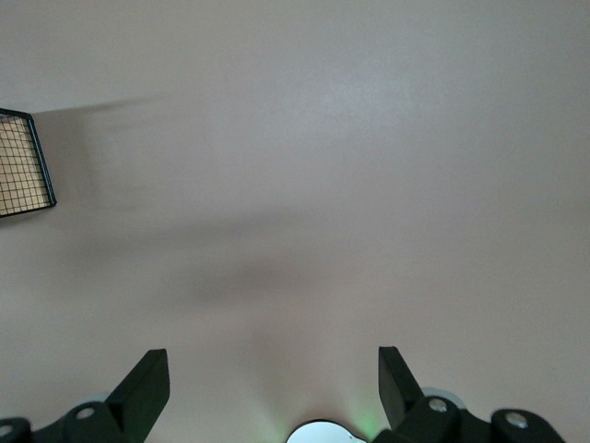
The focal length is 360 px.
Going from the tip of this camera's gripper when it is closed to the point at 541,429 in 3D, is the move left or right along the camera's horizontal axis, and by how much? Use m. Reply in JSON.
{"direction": "right", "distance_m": 0.074}

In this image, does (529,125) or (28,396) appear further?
(28,396)

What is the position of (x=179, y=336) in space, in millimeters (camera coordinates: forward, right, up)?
(674, -224, -215)

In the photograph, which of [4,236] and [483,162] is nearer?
[483,162]

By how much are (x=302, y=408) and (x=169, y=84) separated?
0.65m

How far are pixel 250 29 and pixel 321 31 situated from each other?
112 millimetres

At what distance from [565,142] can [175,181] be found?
660 mm

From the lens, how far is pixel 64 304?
0.67m

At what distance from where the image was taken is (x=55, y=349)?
2.244ft

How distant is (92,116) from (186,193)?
0.652ft

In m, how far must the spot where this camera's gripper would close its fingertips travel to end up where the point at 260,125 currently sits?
0.48

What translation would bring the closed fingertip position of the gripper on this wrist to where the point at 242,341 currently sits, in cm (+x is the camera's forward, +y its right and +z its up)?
(51.1, -9.2, -16.5)

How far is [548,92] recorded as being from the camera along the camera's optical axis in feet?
1.88

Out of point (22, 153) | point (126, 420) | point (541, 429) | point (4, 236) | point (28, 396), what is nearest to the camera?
point (541, 429)

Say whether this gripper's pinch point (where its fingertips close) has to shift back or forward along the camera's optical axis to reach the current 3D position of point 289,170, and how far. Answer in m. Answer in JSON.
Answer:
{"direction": "forward", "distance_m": 0.443}

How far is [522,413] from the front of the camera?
9.6 centimetres

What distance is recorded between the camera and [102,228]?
0.63 m

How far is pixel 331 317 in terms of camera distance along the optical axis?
66.2 cm

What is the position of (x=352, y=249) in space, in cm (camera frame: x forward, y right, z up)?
(63.3, 9.8, -4.7)

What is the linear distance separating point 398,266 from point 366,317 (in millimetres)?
114

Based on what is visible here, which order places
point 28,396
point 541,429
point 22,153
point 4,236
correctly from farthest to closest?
point 28,396 → point 4,236 → point 22,153 → point 541,429

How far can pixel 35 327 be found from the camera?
675mm

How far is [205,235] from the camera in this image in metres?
0.63

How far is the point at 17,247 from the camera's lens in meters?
0.64

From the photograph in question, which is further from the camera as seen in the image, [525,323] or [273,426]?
[273,426]

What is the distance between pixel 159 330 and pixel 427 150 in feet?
1.92

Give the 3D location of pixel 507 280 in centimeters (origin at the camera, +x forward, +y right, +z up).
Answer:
(64.0, 37.9, -10.3)
